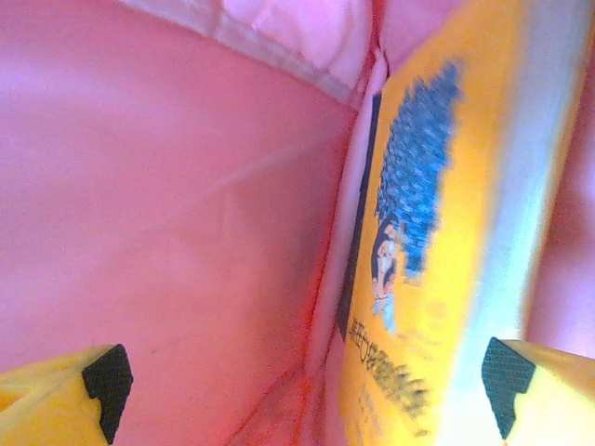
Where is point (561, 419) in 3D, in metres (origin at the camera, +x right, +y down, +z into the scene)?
(0.048, 0.035, 0.066)

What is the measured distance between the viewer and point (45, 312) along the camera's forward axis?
202 millimetres

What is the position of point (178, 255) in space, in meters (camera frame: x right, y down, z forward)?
(-0.076, 0.018, 0.236)

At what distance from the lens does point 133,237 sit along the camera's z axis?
222 mm

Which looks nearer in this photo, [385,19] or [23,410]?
[23,410]

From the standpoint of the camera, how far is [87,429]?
0.252 feet

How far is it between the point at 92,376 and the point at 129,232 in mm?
156

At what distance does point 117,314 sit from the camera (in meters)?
0.22

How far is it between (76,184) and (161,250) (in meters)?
0.06

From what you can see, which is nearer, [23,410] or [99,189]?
[23,410]

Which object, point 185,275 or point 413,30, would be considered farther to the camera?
point 185,275

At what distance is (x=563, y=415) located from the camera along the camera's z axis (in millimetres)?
66

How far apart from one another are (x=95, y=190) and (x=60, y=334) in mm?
84

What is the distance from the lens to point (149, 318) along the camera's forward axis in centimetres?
22.9

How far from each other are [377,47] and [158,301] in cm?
21.0

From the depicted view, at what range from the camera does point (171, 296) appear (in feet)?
0.77

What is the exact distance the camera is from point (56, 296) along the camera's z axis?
8.04 inches
